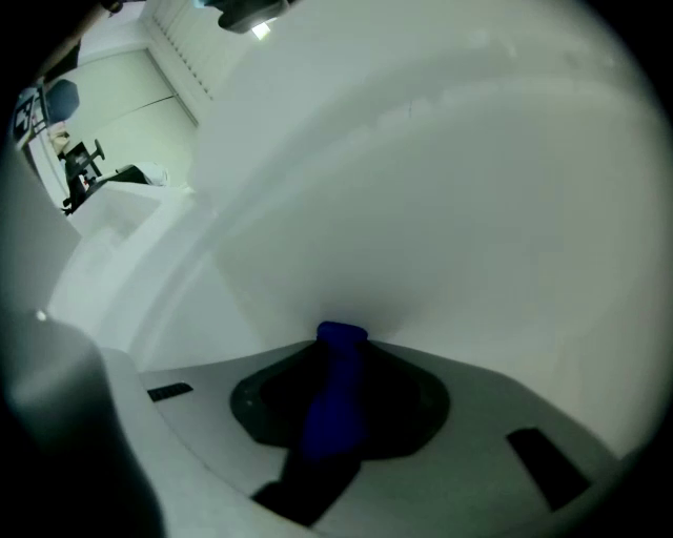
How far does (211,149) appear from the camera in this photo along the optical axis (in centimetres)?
7.1

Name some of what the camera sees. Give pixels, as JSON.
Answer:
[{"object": "dark blue cloth", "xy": [333, 405]}]

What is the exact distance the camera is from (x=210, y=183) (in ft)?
0.252
